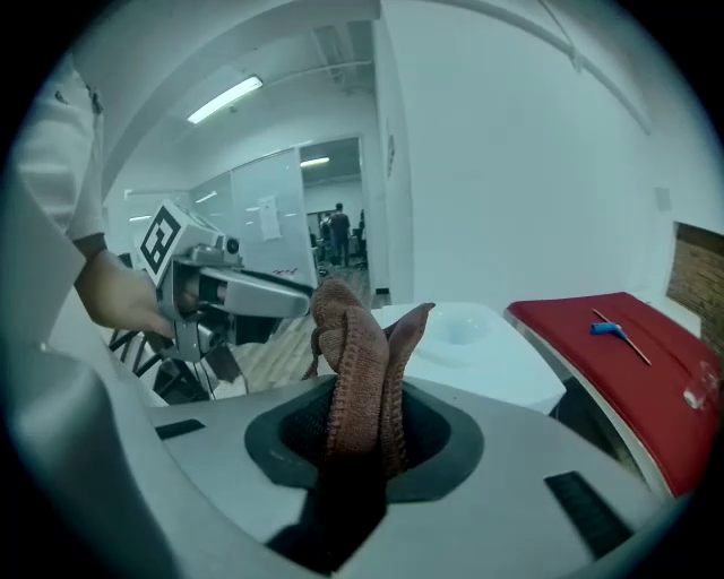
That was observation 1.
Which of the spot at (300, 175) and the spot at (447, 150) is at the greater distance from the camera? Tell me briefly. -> The spot at (300, 175) is further away.
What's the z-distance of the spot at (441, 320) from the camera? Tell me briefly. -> Maybe 300mm.
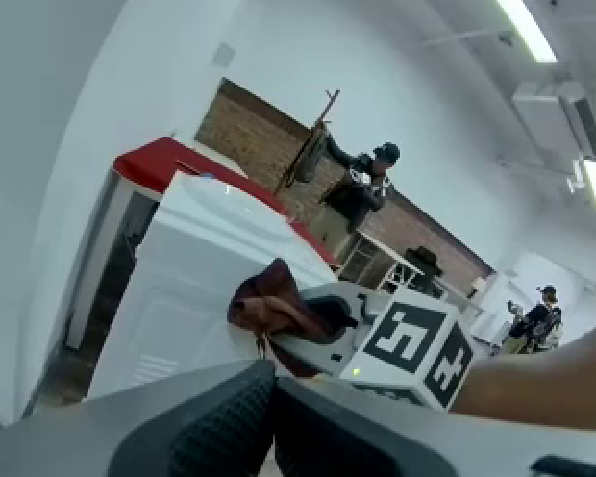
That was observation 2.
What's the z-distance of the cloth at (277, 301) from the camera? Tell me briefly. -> Close to 294mm.
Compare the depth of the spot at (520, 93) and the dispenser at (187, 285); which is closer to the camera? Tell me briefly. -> The dispenser at (187, 285) is nearer the lens.
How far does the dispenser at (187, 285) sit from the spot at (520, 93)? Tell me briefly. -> It's about 3443mm.
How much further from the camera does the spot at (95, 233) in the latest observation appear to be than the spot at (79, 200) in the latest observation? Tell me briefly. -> Roughly 245mm.
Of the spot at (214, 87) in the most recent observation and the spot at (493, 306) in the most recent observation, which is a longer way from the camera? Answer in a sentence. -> The spot at (493, 306) in the most recent observation is the farther one.
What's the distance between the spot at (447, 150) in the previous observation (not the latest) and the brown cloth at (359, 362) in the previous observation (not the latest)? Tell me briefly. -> Straight line: 590mm.
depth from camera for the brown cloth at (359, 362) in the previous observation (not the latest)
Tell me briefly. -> 83mm.
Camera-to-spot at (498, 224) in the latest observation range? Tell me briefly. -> It's 4138mm away.
